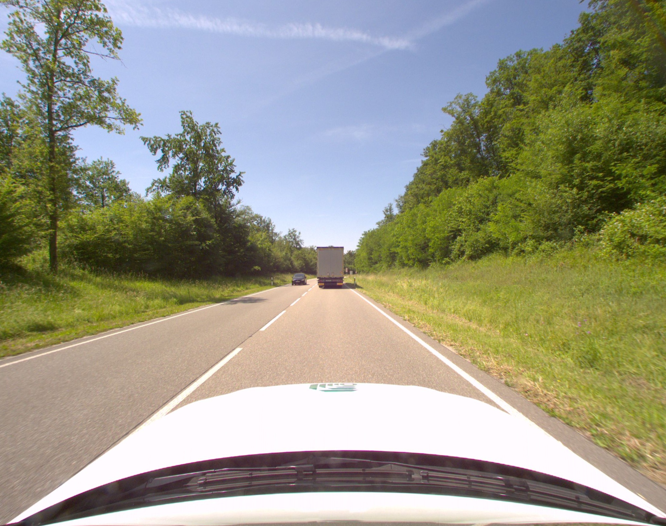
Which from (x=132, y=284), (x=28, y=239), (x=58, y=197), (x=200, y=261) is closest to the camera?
(x=28, y=239)

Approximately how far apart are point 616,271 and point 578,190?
7.03m

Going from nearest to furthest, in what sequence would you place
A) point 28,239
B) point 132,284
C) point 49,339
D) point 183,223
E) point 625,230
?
point 49,339 → point 625,230 → point 28,239 → point 132,284 → point 183,223

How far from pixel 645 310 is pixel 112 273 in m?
24.7

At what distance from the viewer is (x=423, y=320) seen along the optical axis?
8965 mm

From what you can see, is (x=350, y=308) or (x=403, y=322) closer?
(x=403, y=322)

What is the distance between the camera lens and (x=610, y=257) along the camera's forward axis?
9.87m

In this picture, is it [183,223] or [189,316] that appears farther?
[183,223]

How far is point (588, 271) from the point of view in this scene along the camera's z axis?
9.74m

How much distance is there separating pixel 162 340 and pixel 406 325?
244 inches

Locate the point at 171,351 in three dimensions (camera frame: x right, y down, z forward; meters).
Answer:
(-3.16, 1.72, 5.68)

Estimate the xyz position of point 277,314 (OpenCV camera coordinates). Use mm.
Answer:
(-2011, 1865, 10581)

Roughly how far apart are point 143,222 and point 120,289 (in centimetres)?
971

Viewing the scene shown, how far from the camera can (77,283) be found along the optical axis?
574 inches

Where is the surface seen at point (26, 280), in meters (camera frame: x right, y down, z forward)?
(-12.39, 0.72, 11.73)

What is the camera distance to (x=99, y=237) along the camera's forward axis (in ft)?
60.0

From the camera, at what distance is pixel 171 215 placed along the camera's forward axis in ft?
79.2

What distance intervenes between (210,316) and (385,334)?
672 cm

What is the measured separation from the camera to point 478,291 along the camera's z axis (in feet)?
43.0

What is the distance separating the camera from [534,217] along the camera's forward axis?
1467 centimetres

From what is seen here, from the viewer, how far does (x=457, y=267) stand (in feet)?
65.6

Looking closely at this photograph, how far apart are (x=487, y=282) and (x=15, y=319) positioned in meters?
17.3

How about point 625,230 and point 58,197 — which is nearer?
point 625,230
